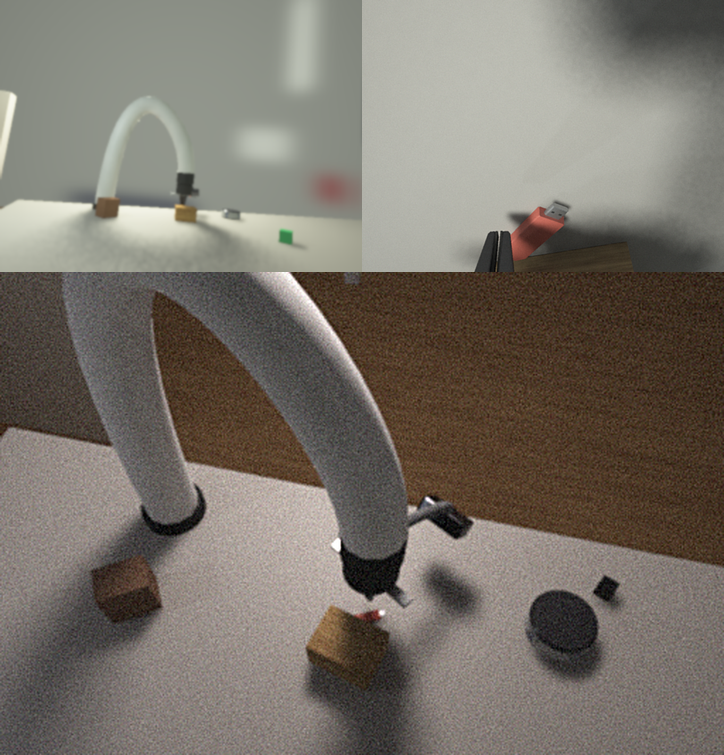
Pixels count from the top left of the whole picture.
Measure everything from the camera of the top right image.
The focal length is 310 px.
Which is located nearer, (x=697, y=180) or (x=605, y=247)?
(x=697, y=180)

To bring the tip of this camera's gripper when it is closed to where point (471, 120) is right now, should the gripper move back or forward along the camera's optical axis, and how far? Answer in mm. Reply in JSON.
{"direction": "back", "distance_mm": 22}

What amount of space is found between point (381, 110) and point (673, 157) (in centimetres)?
10.3

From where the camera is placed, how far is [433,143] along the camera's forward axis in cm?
11.0

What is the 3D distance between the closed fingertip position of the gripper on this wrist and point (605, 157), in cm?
5.3

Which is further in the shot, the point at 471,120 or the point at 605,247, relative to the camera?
the point at 605,247

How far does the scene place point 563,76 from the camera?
93 millimetres

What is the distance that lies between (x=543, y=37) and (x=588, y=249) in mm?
113

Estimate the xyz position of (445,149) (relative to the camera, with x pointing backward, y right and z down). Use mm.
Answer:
(-112, -35, 5)

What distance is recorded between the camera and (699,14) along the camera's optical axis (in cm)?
8.1

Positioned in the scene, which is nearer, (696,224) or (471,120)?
(471,120)

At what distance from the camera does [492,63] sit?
0.295 feet

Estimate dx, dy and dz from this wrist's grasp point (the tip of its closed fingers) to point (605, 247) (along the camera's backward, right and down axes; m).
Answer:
(-0.029, 0.049, 0.016)

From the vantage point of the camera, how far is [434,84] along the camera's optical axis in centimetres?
9.4

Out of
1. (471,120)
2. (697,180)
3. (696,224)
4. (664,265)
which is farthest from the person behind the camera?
(664,265)

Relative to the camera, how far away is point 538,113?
10.2cm

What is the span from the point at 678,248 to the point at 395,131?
0.14m

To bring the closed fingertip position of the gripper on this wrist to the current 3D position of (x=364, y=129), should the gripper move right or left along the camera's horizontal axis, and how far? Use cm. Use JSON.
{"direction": "left", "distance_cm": 4.3}

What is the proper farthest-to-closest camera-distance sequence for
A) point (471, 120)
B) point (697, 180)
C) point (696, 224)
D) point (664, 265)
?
point (664, 265), point (696, 224), point (697, 180), point (471, 120)

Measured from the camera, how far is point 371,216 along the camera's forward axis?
0.456 feet

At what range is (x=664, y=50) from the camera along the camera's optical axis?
8.8 centimetres

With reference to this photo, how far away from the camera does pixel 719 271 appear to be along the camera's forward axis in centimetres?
17.7

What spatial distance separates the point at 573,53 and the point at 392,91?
5.6 centimetres

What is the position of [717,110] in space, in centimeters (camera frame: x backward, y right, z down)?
(-10.2, 5.7, -0.8)

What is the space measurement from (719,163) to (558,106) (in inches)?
2.69

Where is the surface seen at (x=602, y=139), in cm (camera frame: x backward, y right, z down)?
(-11.0, 2.1, 0.1)
